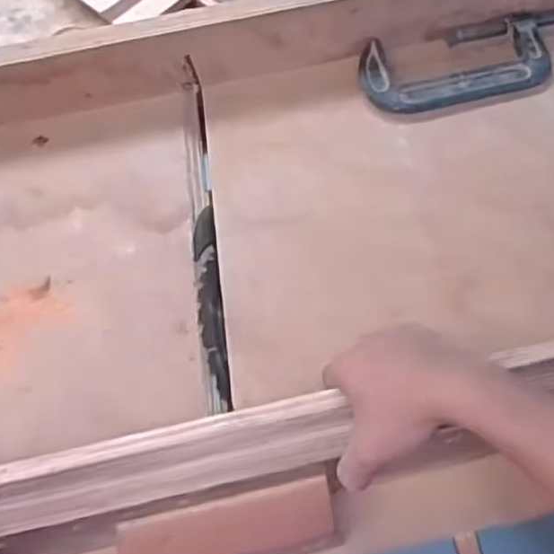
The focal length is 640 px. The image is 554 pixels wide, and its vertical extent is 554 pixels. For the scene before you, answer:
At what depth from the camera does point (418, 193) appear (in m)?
0.682

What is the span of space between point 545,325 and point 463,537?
19.2 centimetres

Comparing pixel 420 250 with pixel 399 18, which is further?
pixel 399 18

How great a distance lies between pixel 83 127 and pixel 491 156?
0.509 metres

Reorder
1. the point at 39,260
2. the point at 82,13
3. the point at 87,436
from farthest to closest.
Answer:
the point at 82,13, the point at 39,260, the point at 87,436

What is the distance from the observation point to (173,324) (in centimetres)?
67.5

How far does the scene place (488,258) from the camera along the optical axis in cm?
62.7

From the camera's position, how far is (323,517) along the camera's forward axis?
513 mm

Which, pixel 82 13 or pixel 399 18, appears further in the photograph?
pixel 82 13

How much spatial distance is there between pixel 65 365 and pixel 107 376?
0.046 metres

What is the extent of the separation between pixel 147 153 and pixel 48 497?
1.357 feet

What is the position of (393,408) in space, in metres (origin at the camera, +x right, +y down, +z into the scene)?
(0.080, 0.085, 0.447)

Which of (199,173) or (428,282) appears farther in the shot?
(199,173)

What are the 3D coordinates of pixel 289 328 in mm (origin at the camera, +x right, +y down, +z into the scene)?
(15, 46, 648)

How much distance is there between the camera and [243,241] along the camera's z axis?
703 millimetres

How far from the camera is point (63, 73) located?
2.646 feet

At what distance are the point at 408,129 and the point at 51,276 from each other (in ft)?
1.399

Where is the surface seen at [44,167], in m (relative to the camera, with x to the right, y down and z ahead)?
(-0.278, -0.137, 0.794)

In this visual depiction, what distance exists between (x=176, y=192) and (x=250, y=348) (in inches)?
8.53

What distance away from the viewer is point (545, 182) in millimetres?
667

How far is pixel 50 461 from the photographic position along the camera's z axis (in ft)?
1.769

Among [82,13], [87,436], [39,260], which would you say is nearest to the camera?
[87,436]

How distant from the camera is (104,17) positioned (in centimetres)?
94.7
